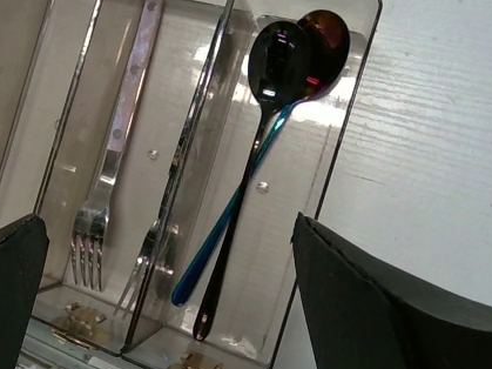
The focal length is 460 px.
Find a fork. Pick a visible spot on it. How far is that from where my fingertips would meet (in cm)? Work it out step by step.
Where the fingertips would meet: at (168, 227), depth ≈ 14.9 cm
Fork: at (92, 216), depth ≈ 31.6 cm
Forward = object depth - fingertip depth = 31.6 - 14.9 = 16.7 cm
Right of the fingertips ≈ -6.0 cm
Down from the fingertips ≈ 1.1 cm
Distance = sqrt(forward^2 + right^2 + down^2) = sqrt(16.7^2 + (-6.0)^2 + 1.1^2) = 17.8 cm
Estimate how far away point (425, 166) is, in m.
0.274
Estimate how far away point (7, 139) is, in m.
0.358
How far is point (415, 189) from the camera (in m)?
0.275
